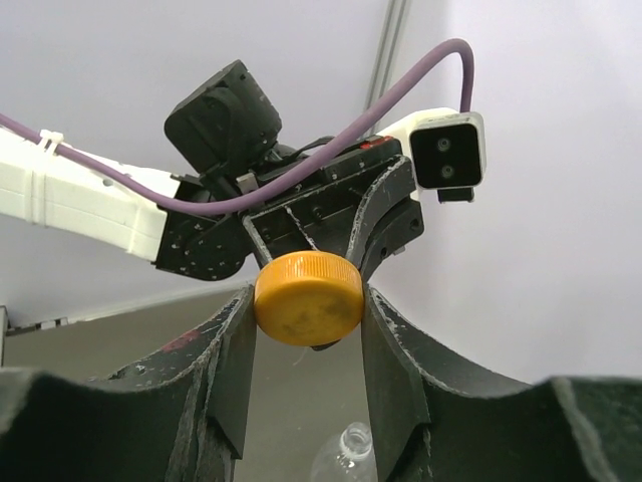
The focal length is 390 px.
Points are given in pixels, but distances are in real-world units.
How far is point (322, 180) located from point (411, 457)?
165 mm

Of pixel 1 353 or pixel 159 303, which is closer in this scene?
pixel 1 353

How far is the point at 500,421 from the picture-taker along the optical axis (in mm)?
43

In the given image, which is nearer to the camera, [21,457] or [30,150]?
[21,457]

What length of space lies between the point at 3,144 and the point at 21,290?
22.28 inches

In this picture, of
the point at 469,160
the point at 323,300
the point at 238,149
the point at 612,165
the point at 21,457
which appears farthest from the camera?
the point at 612,165

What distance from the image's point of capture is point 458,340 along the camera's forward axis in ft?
2.57

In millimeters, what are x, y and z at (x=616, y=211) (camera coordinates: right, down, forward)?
(405, -45, 532)

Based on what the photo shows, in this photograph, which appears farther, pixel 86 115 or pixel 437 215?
pixel 437 215

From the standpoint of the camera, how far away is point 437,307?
0.82m

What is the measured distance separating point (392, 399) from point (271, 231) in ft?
0.48

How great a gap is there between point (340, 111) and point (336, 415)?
602 millimetres

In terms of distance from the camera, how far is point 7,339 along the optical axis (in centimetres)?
64.8

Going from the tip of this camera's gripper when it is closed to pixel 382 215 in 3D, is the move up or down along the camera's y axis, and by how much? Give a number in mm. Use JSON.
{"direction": "up", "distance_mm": 37}

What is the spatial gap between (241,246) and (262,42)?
1.749 ft

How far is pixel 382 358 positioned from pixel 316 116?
0.79 meters

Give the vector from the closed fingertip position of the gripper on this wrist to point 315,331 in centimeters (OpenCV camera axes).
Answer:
(0.2, 1.1, -0.8)

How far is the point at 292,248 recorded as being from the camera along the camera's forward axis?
214 millimetres

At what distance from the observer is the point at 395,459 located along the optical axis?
79 mm

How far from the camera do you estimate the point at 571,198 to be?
22.76 inches

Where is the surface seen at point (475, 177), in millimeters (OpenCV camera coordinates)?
(95, -41, 241)

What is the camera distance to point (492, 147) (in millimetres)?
674

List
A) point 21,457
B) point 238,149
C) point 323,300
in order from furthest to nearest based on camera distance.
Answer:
1. point 238,149
2. point 323,300
3. point 21,457

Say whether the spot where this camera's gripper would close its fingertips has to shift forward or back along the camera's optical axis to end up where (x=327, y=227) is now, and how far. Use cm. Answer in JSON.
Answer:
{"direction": "forward", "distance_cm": 7.2}

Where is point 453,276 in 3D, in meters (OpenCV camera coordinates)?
(0.263, 0.064, 0.777)

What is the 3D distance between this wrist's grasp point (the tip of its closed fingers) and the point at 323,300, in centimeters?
1.6

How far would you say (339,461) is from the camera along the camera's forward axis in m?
0.40
